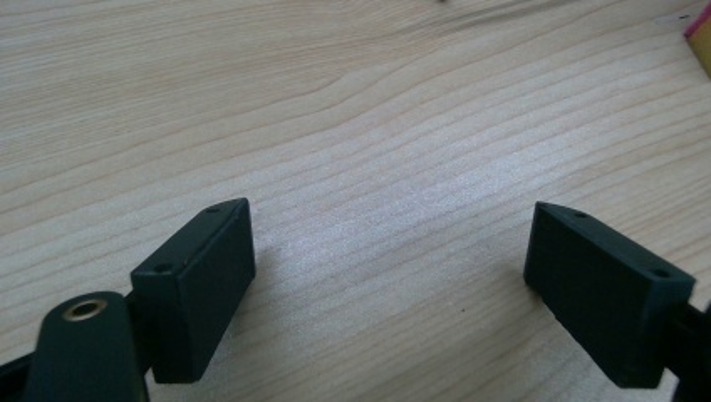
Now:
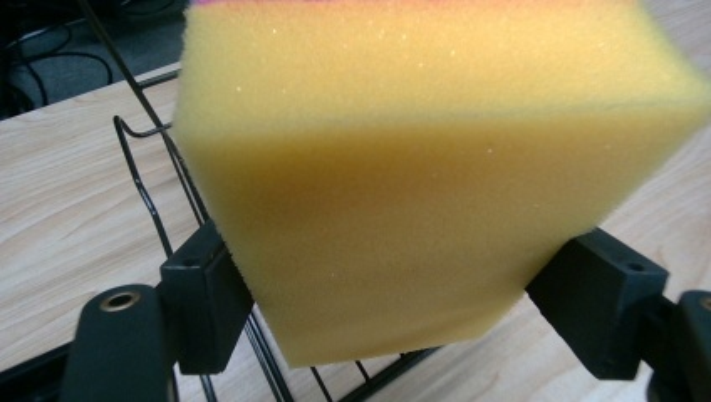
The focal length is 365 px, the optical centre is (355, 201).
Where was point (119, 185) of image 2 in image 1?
out of view
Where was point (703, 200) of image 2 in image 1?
out of view
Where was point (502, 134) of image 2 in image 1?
out of view
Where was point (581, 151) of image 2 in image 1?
out of view
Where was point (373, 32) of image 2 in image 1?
out of view
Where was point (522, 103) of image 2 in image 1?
out of view
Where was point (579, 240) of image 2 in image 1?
on the gripper
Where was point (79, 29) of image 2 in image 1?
out of view
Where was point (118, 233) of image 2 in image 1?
out of view
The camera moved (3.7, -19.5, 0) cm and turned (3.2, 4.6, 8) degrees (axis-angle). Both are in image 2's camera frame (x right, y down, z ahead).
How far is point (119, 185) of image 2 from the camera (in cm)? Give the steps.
In image 1: out of view, so can't triangulate
Estimated depth ≈ 24.5 cm
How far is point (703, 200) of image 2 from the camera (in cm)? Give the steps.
In image 1: out of view, so can't triangulate
Estimated depth ≈ 24.3 cm
